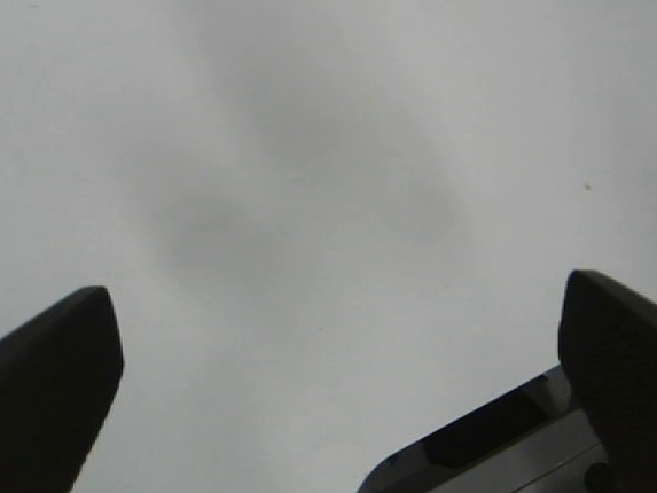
Looking at this photo, what's the depth of the surface at 179,261? Roughly is fine.
Around 31 centimeters
Tell me the distance from the camera to the surface at 580,62. Roughly is fine.
Around 33 centimeters
camera to the surface at 396,228 distance pls
Roughly is fine.
Around 32 centimeters
How far away from the viewer does the surface at 330,413 sit? Roughly is fine.
Around 33 centimeters
Distance from the surface at 580,62 to the surface at 330,413? Roughly is fine.
Around 25 centimeters
How far off is the surface at 605,57 from whoever took this picture? Roughly is fine.
Around 34 centimeters
